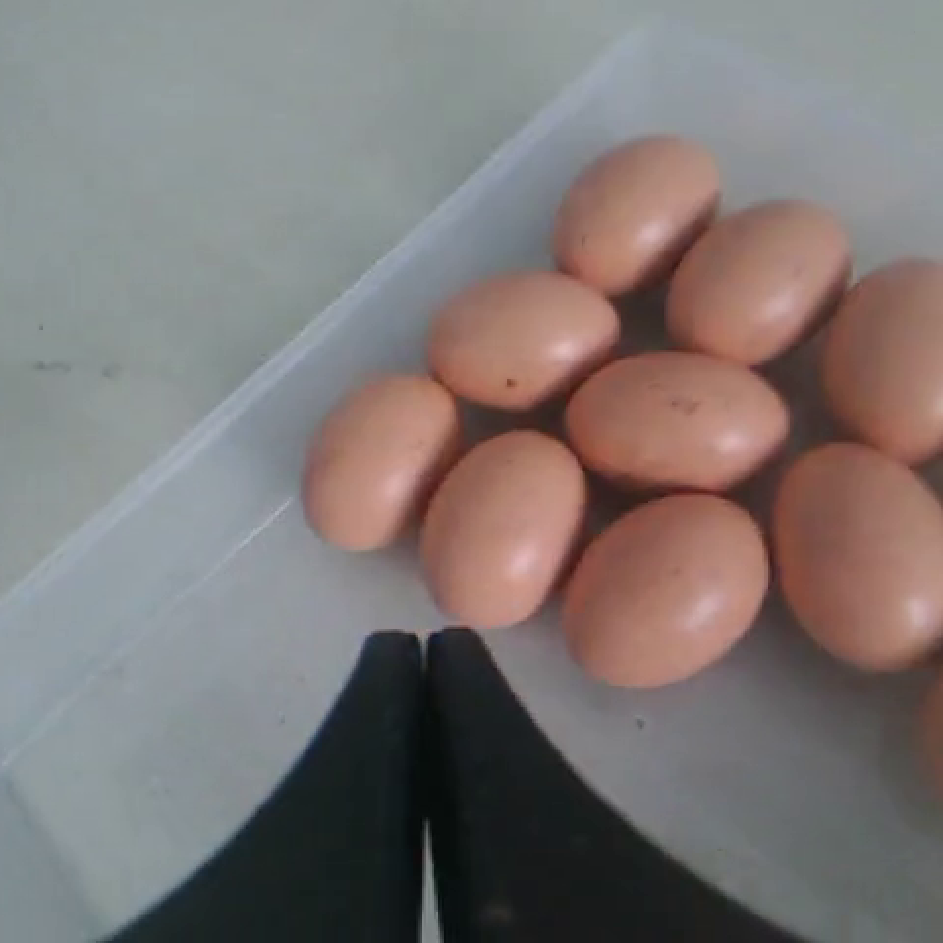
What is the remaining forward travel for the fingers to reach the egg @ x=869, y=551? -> Something like 0.101m.
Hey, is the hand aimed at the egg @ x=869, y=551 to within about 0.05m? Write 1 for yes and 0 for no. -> 0
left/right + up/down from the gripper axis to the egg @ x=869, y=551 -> Go 0.106m to the right and 0.031m down.
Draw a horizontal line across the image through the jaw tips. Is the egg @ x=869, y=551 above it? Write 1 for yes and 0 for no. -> 1.
